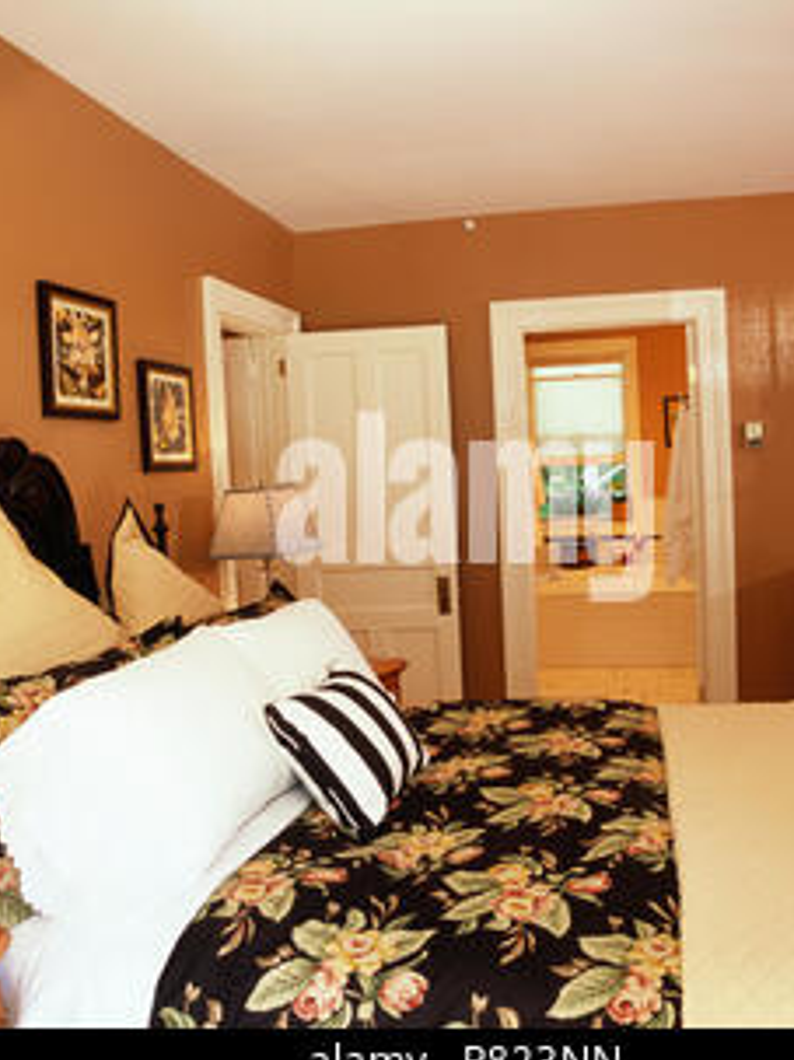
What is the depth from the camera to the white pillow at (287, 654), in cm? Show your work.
Edges: (218, 628), (376, 676)
Physical size parallel to the image plane ≈ 37.1 cm
Apparent size = √((376 - 218)² + (676 - 628)²) = 165 px
Focal length ≈ 970 px
Depth = focal length · physical size / apparent size = 970 · 37.1 / 165 = 218.1 cm
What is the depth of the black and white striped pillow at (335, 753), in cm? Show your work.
Edges: (284, 696), (373, 834)
Physical size parallel to the image plane ≈ 30.8 cm
Apparent size = √((373 - 284)² + (834 - 696)²) = 164 px
Depth = focal length · physical size / apparent size = 970 · 30.8 / 164 = 182.2 cm
